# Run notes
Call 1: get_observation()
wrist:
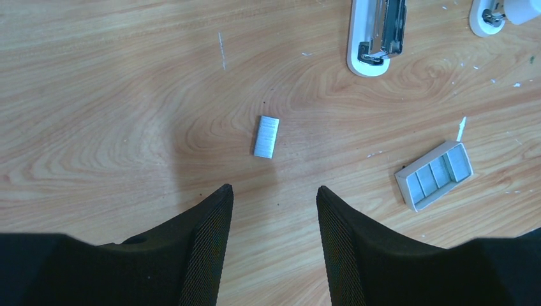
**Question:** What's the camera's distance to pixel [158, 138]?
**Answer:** 7 in.

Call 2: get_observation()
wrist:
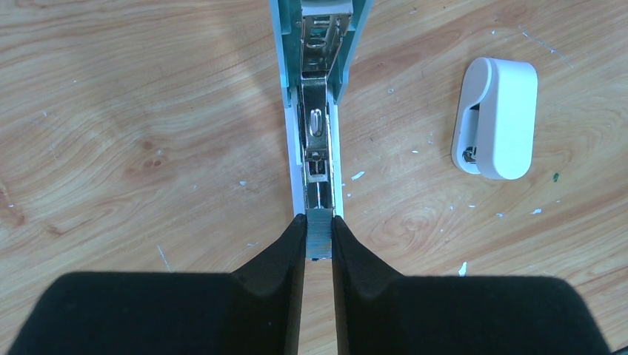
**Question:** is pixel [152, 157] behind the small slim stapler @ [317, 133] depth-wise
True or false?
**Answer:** True.

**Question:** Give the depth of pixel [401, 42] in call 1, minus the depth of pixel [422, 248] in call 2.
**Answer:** -2 in.

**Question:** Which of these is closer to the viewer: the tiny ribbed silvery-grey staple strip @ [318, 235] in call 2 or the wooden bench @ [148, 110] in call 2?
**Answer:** The tiny ribbed silvery-grey staple strip.

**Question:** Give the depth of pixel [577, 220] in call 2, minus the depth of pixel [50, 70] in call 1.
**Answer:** 3 in.

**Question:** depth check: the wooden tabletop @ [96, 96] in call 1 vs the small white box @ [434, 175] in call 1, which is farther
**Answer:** The small white box.

